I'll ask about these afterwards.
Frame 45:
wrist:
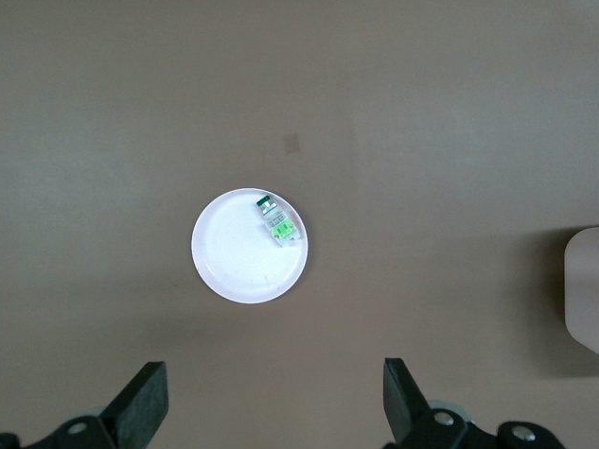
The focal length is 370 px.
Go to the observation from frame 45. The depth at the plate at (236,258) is 598 mm.
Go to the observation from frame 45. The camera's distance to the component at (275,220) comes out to 569 mm.
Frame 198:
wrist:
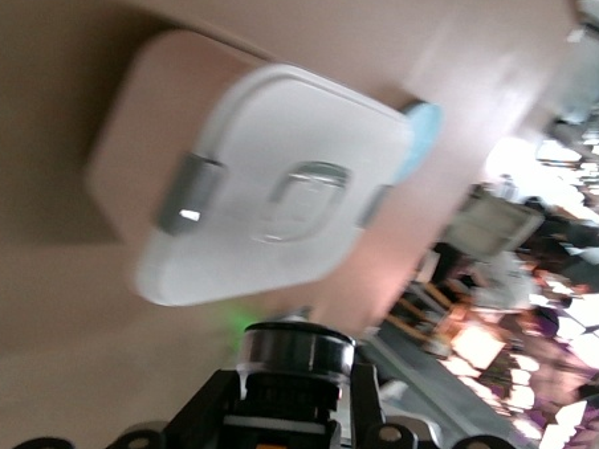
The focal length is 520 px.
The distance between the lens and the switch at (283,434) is 151 mm.
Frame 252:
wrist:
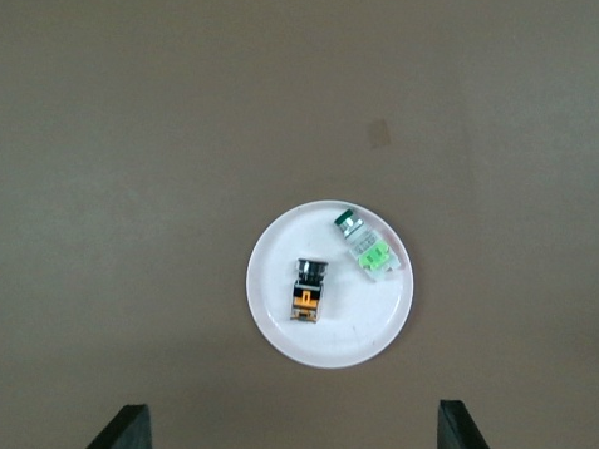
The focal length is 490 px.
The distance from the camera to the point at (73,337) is 600 mm.
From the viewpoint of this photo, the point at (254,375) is 564 mm away.
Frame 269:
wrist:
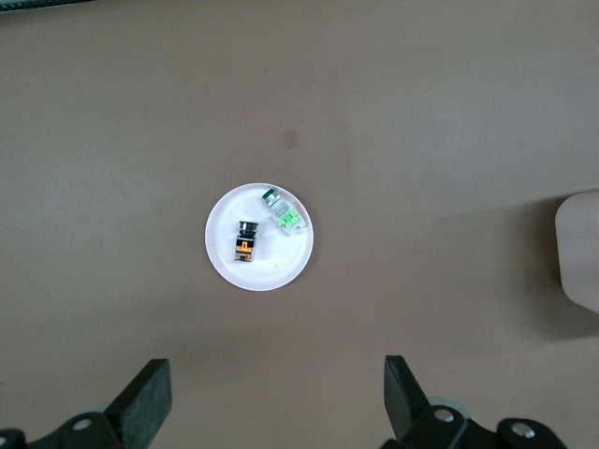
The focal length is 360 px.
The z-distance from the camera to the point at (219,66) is 621 mm.
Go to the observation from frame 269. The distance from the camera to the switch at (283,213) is 605 mm.
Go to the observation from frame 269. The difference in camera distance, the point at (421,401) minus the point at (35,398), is -540 mm.
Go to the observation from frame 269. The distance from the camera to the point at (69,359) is 651 mm.
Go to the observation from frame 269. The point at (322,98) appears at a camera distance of 623 mm.
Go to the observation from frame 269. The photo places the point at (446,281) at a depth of 638 mm.
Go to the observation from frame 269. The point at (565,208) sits 585 mm from the camera.
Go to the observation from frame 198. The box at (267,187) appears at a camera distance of 447 mm.
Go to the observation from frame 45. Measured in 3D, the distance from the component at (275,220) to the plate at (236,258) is 95 mm.
